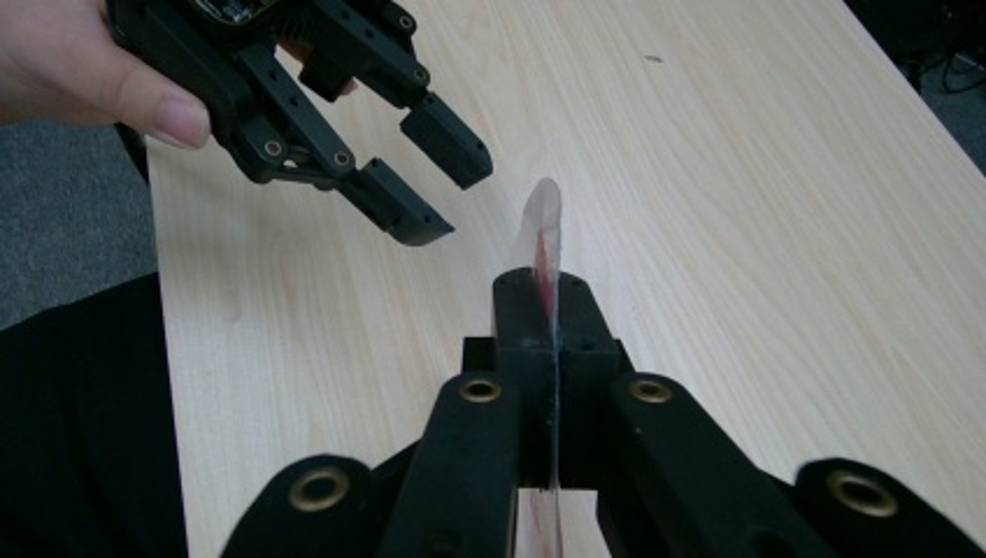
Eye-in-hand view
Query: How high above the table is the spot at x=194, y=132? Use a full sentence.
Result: Measured up from the table, the spot at x=194, y=132 is at 15.1 cm.
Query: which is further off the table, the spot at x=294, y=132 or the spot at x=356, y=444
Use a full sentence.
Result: Of the spot at x=294, y=132 and the spot at x=356, y=444, the spot at x=294, y=132 is higher.
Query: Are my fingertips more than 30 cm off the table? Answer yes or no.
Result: no
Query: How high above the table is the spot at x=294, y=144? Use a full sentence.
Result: Relative to the table, the height of the spot at x=294, y=144 is 14.5 cm.
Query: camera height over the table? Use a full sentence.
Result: The lens's height over the table is 29.0 cm.
